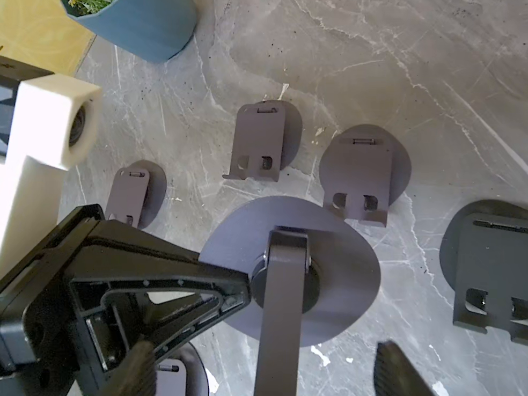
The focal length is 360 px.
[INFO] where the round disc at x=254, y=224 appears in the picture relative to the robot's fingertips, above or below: above
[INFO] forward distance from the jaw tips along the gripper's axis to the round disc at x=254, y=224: 7.3 cm
